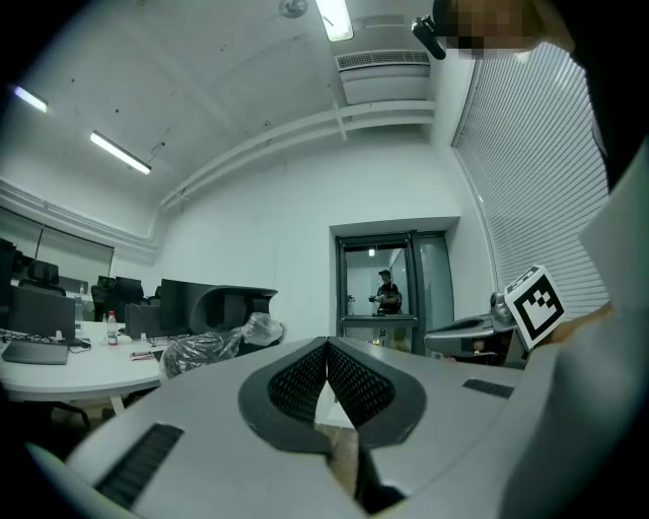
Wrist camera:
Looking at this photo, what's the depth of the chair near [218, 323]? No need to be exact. Around 0.4 m.
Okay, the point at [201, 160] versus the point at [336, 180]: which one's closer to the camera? Pretty sure it's the point at [336, 180].
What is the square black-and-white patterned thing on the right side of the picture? A printed visual marker
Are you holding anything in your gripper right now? No, your gripper doesn't appear to be holding anything.
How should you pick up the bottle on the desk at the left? Grip its sides gently and keep it upright
